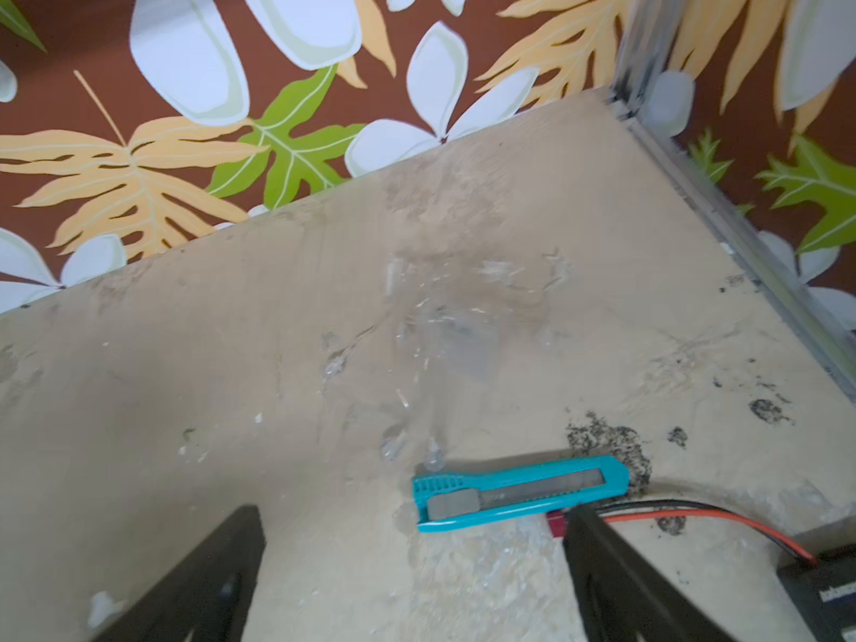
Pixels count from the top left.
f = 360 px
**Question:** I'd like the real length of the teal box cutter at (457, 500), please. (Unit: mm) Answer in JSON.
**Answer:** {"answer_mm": 139}

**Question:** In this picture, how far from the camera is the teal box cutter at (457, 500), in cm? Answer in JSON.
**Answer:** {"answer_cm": 24.2}

